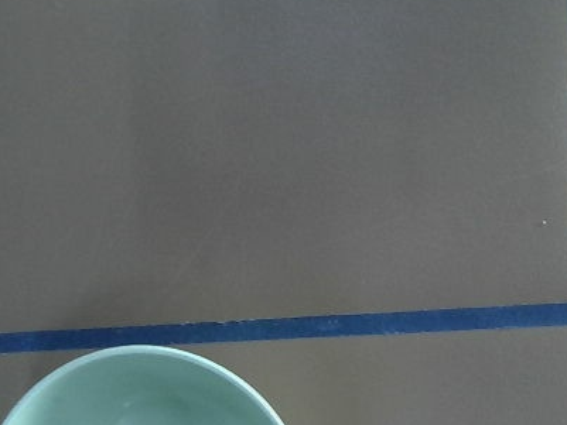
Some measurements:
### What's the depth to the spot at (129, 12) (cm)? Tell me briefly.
32.4 cm.

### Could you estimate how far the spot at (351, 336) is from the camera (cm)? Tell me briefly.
About 30.0 cm.

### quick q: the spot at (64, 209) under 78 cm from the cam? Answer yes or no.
yes

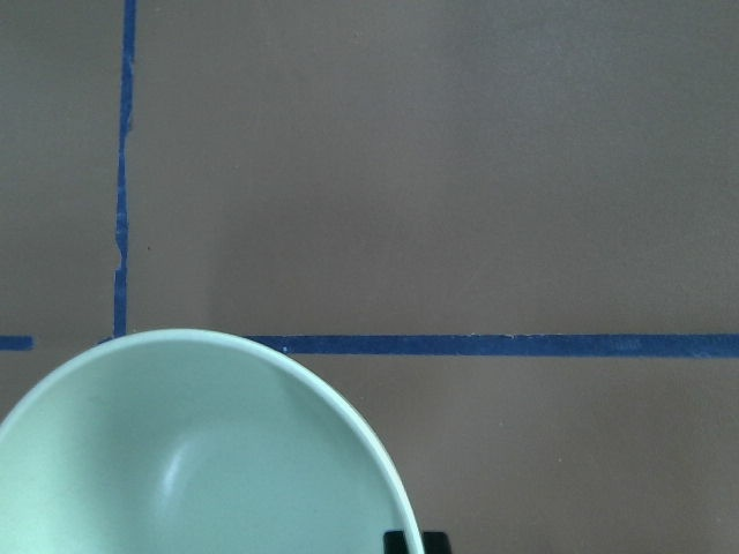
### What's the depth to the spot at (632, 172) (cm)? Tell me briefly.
24.0 cm.

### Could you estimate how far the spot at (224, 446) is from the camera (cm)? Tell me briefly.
About 19.4 cm.

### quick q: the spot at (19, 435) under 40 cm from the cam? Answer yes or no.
yes

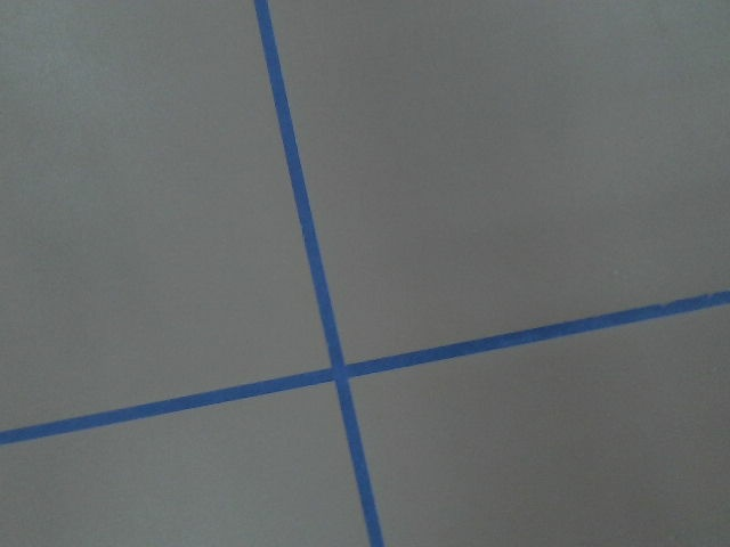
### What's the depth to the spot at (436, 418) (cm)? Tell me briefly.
38.2 cm.

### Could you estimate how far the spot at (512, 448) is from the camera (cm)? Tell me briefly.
About 37.9 cm.

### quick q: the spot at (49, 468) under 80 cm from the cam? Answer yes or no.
yes

